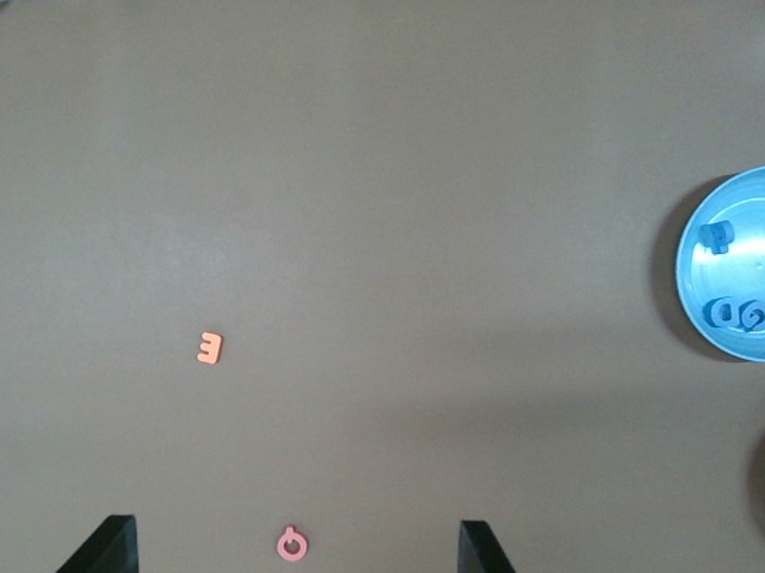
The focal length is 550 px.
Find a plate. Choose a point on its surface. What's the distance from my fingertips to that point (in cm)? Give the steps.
Where the fingertips would meet: pixel (299, 546), depth ≈ 16.4 cm
Plate: pixel (729, 254), depth ≈ 56.9 cm
Forward = object depth - fingertip depth = 56.9 - 16.4 = 40.5 cm
Right of the fingertips ≈ 42.5 cm
Down from the fingertips ≈ -15.1 cm
Total distance = √(forward² + right² + down²) = √(40.5² + 42.5² + (-15.1)²) = 60.6 cm
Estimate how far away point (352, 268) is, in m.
0.587
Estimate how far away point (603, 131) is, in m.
0.568
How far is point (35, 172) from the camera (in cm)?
58.9
